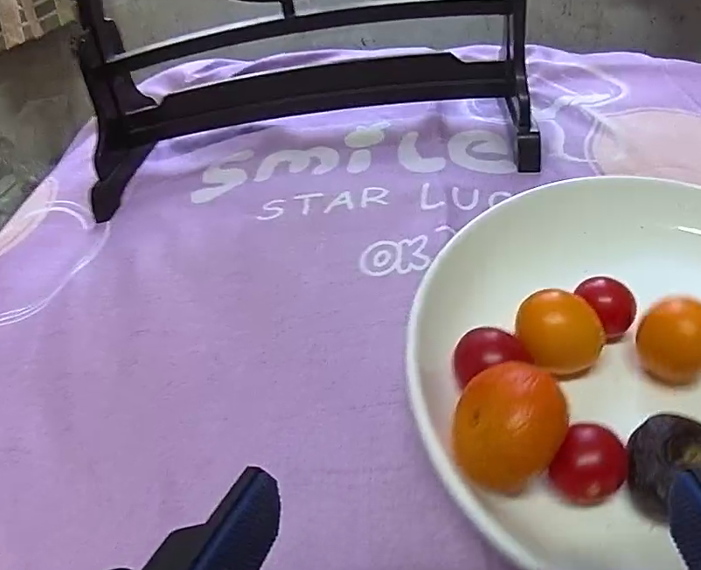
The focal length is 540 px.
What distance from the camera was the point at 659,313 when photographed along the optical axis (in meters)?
0.20

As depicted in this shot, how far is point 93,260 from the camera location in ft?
1.18

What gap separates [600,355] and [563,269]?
6.7cm

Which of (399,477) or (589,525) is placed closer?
(589,525)

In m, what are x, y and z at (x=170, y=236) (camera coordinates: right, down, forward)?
(-0.125, -0.034, 0.356)

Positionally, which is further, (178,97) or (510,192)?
(178,97)

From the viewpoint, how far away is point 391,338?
0.856ft

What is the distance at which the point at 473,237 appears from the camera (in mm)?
258

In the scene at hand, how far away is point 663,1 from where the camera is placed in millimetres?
820

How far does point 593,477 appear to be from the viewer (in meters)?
0.16

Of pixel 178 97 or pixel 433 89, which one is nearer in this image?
pixel 433 89

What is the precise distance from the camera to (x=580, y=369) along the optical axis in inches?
8.24

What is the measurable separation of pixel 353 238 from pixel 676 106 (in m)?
0.30

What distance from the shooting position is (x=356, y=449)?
0.22m

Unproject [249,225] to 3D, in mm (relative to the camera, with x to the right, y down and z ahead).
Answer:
(-66, -38, 345)

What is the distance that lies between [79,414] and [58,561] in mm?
81

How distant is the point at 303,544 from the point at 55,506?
0.13 metres
